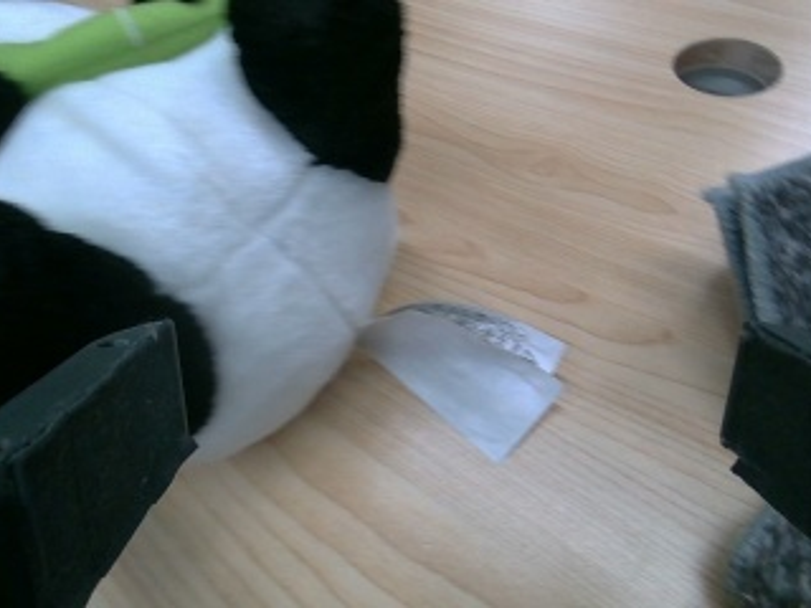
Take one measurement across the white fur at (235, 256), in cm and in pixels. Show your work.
Actual size ≈ 10.5 cm
Opposite edges: (84, 83), (336, 371)
Apparent size = √((336 − 84)² + (371 − 83)²) = 383 px
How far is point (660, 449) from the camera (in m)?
0.176
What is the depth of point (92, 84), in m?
0.146
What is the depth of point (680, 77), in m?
0.281
